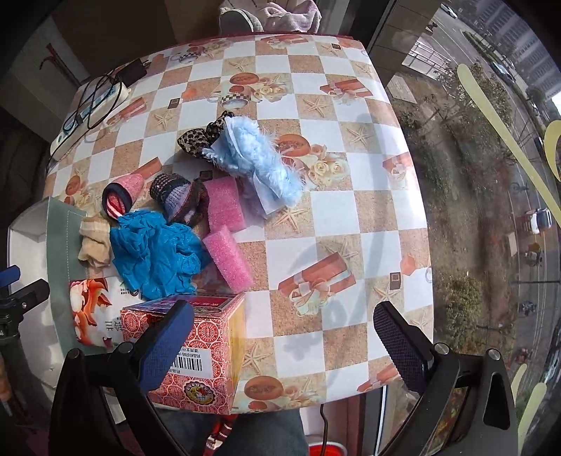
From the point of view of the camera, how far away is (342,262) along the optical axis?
28.3 cm

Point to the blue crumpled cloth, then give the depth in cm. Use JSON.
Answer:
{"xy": [154, 253], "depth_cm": 18.3}

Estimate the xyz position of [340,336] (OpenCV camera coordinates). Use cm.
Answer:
(8.0, 13.3, 26.9)

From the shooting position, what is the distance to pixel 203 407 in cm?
11.0

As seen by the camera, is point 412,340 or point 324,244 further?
point 324,244

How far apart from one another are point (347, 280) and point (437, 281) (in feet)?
3.521

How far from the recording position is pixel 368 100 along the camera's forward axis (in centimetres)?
32.2

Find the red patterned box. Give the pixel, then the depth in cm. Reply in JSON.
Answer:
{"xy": [207, 350], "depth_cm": 11.6}

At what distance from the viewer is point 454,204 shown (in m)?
1.064

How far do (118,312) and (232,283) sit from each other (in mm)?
146

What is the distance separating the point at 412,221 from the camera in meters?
0.298

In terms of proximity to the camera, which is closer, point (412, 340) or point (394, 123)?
point (412, 340)

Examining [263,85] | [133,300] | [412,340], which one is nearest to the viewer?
[412,340]

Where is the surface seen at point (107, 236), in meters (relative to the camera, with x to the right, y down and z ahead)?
(-0.255, -0.004, 0.239)

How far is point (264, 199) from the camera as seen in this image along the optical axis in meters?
0.250

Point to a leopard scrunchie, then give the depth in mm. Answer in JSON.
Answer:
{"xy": [199, 137], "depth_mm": 249}

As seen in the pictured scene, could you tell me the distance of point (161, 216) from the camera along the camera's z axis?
21.8 cm

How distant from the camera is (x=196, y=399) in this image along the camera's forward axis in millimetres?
110

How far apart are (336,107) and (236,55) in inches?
9.37

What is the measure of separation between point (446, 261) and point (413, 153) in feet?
2.266
